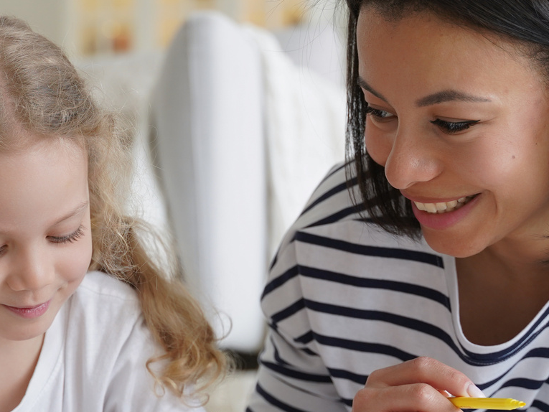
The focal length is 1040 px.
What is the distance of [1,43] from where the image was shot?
40.3 inches

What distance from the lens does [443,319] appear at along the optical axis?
1.06 meters

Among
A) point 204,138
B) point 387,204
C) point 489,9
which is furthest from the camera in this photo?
point 204,138

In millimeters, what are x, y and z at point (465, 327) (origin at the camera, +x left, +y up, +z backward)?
(-194, -124, -1078)

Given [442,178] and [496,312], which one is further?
[496,312]

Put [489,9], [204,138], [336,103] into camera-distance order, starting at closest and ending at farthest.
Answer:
[489,9] < [204,138] < [336,103]

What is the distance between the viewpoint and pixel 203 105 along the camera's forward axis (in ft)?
5.35

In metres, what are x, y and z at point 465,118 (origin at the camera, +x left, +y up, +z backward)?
(-0.16, 0.07, -0.87)

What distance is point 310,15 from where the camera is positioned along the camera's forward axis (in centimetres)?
235

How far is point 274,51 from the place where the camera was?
6.08ft

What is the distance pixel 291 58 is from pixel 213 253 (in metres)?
0.82

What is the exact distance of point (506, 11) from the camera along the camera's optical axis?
0.87m

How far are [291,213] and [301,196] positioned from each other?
60mm

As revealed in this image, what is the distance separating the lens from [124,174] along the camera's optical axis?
1.14m

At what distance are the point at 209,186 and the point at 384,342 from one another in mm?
582

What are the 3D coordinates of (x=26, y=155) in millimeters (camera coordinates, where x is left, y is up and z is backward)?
(227, 46, -940)

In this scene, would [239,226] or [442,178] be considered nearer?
[442,178]

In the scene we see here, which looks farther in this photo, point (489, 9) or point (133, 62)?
point (133, 62)

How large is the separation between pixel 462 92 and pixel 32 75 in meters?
0.41

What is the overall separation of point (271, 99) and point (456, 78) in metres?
0.94

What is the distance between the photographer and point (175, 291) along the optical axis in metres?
1.13

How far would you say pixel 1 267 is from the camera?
932mm

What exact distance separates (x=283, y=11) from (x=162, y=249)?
389 cm
